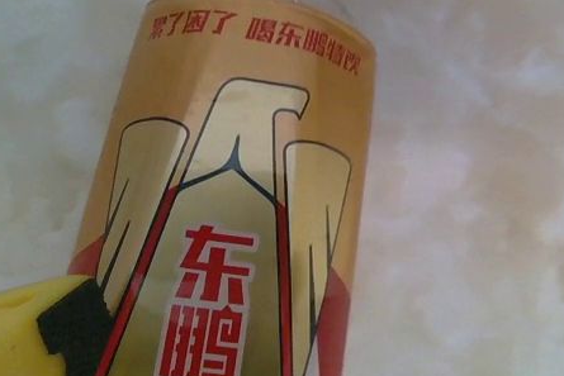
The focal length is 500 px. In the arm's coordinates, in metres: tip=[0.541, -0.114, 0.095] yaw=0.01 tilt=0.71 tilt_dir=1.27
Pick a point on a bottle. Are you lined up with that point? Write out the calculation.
Bottle: at (218, 237)
Where the gripper would land, going straight down: (329, 295)
Error right in the image: about -0.024 m
Error up in the image: about 0.012 m
Image right, in the arm's axes = (cos(yaw), sin(yaw)) = (cos(0.01), sin(0.01)) = (1.000, 0.010)
Image up, in the arm's axes = (-sin(yaw), cos(yaw)) = (-0.010, 1.000)
Move = error right * image right + error up * image up = -0.024 * (1.000, 0.010) + 0.012 * (-0.010, 1.000) = (-0.024, 0.012) m
Target = tip + move = (0.541, -0.114) + (-0.024, 0.012) = (0.517, -0.102) m
Length of the move = sqrt((-0.024)^2 + 0.012^2) = 0.027 m
Lined up (within 0.02 m)? 0.027 >= 0.02, so no
